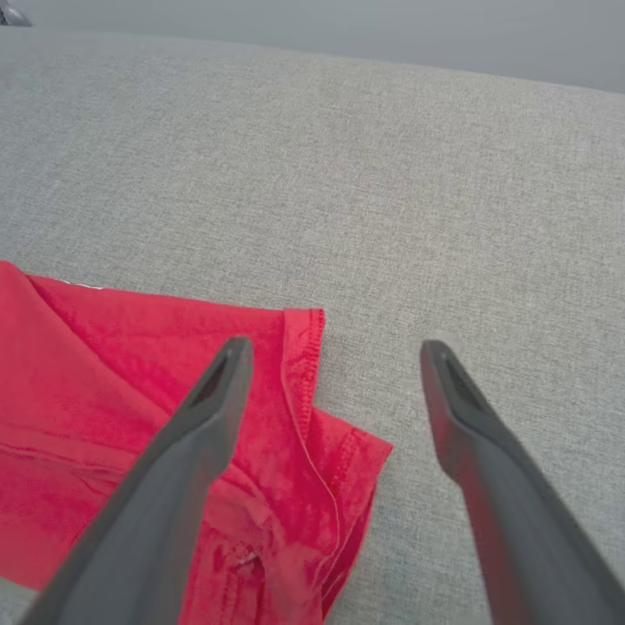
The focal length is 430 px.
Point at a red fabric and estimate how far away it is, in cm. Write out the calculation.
Position in the image: (21, 374)
Endpoints: (22, 583), (89, 287)
Size in the image = √((89 − 22)² + (583 − 287)²) = 303 px
Physical size ≈ 14.2 cm
Depth = focal length × physical size / size in the image = 430 × 14.2 / 303 = 20.2 cm
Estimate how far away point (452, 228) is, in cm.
24.7
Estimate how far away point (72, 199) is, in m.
0.276
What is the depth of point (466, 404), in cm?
8.2
